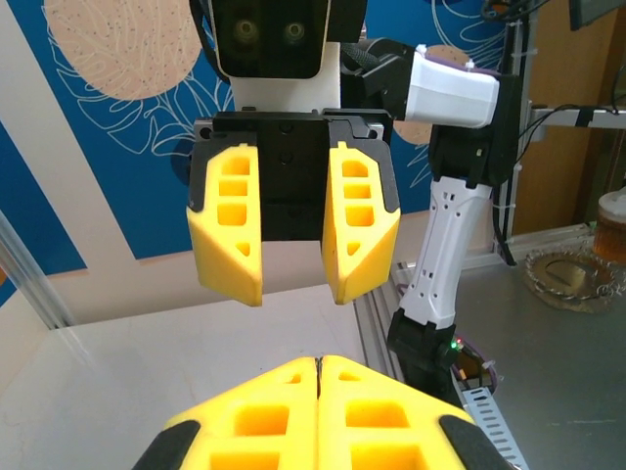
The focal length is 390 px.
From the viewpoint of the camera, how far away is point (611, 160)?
0.966 m

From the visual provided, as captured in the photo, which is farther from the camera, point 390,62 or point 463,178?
point 463,178

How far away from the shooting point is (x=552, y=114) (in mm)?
668

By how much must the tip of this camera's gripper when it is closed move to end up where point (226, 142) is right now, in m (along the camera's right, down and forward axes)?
(-0.038, -0.074, 0.069)

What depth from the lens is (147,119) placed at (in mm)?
685

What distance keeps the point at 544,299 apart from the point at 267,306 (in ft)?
1.770

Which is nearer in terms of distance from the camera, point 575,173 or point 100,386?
point 100,386

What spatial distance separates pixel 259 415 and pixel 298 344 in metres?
0.670

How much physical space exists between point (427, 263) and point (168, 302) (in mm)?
647

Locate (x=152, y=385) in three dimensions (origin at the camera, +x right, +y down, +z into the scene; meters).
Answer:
(-0.295, 0.276, 0.698)

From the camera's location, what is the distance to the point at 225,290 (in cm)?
13.6

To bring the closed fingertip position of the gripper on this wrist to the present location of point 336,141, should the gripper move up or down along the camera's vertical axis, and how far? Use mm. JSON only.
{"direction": "up", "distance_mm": 74}

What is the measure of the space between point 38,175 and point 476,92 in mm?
772

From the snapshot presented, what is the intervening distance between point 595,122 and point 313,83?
0.669 m

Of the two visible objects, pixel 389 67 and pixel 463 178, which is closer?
pixel 389 67

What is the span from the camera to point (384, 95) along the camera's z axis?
276 mm

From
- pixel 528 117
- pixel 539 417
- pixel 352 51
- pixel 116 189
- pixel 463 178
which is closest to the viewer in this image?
pixel 352 51

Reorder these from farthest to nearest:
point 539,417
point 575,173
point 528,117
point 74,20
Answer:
point 575,173, point 528,117, point 74,20, point 539,417

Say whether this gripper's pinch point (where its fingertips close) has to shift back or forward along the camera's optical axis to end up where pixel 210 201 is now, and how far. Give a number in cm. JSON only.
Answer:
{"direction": "forward", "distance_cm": 4.6}

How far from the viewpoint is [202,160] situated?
152mm

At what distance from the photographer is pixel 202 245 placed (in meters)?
0.135

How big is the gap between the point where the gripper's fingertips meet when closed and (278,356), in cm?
64.3

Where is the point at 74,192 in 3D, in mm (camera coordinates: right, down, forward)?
(-470, -83, 750)

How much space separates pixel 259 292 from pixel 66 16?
0.697 m

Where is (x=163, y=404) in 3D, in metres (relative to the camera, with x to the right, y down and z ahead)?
(-0.258, 0.294, 0.659)

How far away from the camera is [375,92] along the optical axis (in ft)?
0.880

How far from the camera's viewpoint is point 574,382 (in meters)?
0.565
